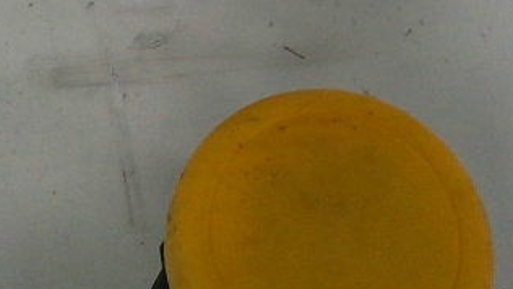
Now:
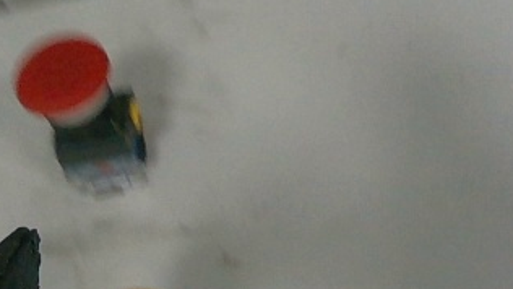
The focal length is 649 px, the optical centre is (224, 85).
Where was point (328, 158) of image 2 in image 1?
out of view
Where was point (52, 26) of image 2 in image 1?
out of view
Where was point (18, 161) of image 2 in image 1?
out of view
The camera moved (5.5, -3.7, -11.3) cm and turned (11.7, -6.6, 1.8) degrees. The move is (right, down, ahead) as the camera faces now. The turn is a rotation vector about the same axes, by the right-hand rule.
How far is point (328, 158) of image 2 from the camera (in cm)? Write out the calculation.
Match in image 1: out of view, so can't triangulate
Depth: about 29.1 cm
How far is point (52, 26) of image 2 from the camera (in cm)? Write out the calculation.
Match in image 1: out of view, so can't triangulate
Depth: about 35.4 cm
